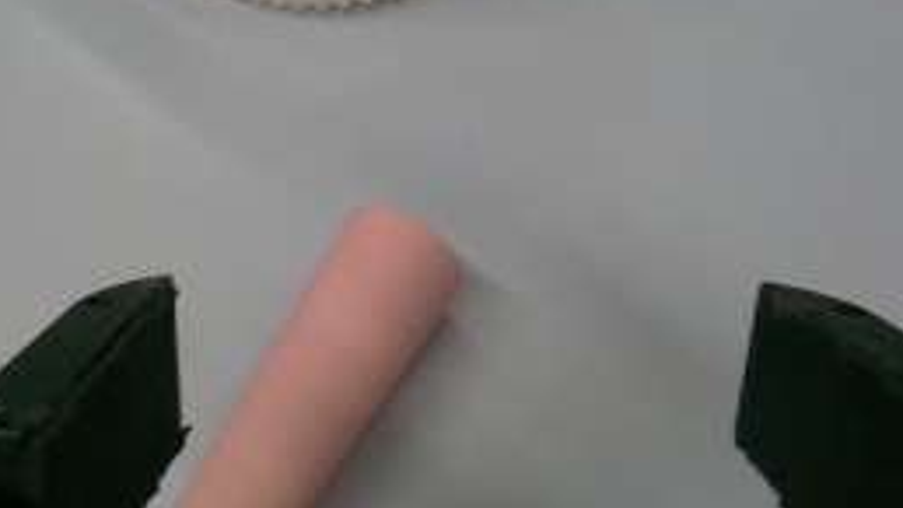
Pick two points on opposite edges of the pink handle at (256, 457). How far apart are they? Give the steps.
Actual span ≈ 2.3 cm
Edge pixels: (222, 436), (316, 496)
Apparent span = √((316 - 222)² + (496 - 436)²) = 112 px
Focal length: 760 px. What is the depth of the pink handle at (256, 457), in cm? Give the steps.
Depth = focal length · actual span / apparent span = 760 · 2.3 / 112 = 15.6 cm
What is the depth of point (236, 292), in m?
0.19
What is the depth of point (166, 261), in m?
0.20
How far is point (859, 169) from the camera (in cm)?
19.5
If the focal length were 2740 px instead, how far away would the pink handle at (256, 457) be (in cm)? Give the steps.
Depth = focal length · actual span / apparent span = 2740 · 2.3 / 112 = 56.3 cm
